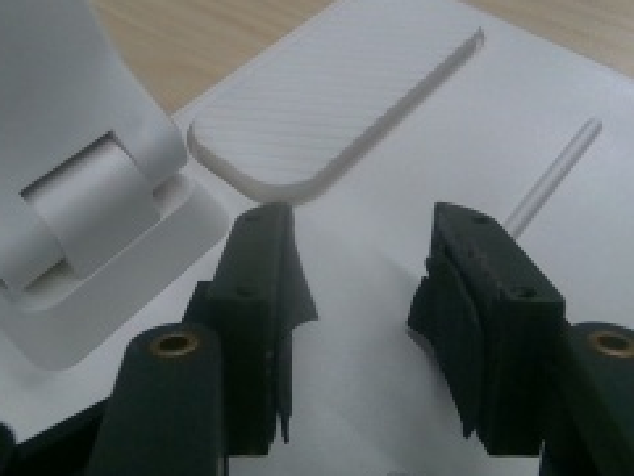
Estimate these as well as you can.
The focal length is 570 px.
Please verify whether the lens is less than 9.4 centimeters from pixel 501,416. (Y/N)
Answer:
Y
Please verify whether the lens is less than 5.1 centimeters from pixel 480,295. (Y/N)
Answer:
N
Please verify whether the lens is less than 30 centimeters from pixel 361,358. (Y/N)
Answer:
Y
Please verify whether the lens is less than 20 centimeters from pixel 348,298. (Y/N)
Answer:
Y
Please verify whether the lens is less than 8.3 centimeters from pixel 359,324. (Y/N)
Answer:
N
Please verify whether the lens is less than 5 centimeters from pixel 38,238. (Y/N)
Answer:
N
